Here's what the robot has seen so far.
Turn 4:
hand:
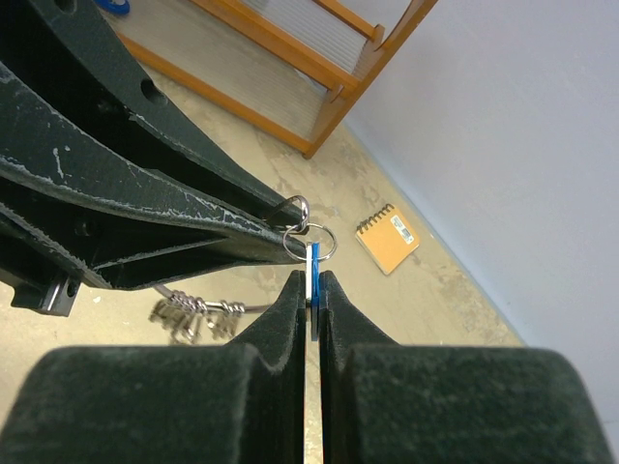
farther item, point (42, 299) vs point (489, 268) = point (489, 268)
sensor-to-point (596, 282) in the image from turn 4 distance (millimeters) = 564
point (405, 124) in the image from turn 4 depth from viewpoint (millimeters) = 637
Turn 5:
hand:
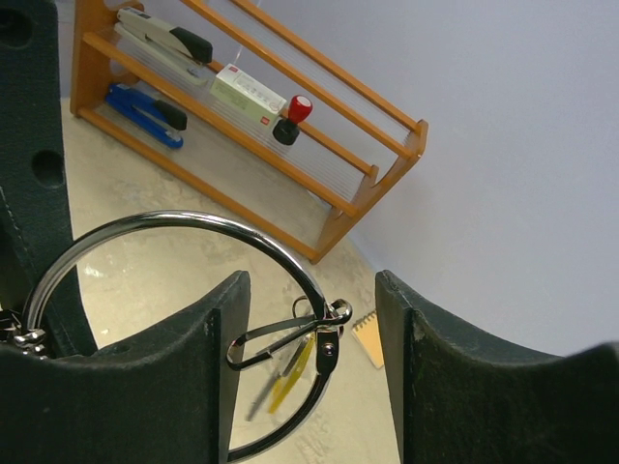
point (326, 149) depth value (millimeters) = 685
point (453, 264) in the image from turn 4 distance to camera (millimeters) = 663
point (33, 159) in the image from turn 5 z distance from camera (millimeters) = 97
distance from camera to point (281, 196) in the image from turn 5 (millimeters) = 777
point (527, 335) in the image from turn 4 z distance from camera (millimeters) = 680
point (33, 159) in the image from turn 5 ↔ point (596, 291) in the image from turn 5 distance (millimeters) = 692
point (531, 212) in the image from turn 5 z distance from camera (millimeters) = 592
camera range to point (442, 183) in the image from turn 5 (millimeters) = 673
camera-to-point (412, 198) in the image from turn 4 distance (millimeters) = 694
